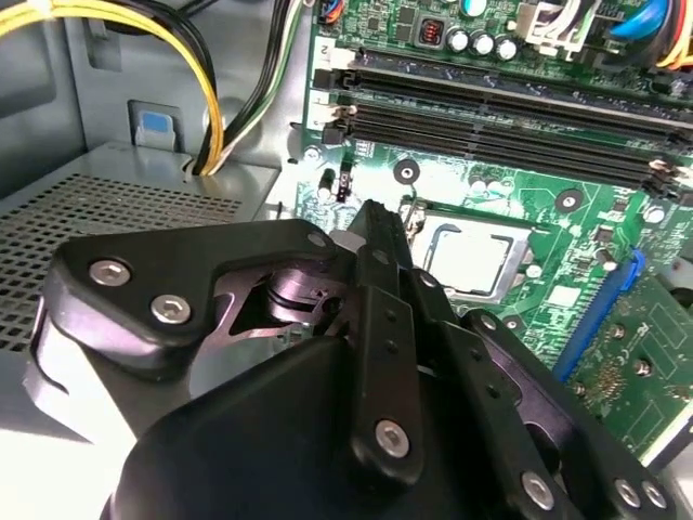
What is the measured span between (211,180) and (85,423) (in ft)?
0.429

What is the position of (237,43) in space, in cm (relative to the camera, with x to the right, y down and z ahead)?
(-4.6, -9.0, 18.0)

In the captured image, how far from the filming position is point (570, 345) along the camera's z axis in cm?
23.4

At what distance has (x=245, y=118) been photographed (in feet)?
0.577

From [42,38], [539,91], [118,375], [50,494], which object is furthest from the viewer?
[42,38]

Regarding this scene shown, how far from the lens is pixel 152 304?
2.75 inches

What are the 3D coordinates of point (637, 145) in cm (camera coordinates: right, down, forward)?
(12.0, -4.6, 17.5)

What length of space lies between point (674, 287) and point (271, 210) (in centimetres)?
18.3

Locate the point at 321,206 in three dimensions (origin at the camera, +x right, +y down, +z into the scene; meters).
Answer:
(-0.012, -0.025, 0.206)

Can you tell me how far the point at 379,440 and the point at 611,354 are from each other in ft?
0.613

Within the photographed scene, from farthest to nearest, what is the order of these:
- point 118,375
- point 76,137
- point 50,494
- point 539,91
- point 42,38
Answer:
point 76,137 > point 42,38 > point 539,91 > point 50,494 > point 118,375

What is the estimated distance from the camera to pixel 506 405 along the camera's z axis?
0.082 m

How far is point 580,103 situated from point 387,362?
0.398 feet

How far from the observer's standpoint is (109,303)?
0.216 feet

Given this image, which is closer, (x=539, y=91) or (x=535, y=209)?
(x=539, y=91)

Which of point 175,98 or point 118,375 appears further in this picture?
point 175,98

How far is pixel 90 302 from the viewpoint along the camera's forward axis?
0.065 m

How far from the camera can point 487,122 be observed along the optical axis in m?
0.174

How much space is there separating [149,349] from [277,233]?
0.163ft

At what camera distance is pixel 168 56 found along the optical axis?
185 mm

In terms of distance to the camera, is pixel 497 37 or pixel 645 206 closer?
pixel 497 37

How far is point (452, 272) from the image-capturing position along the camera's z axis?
8.37 inches

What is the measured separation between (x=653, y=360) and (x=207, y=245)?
184 millimetres
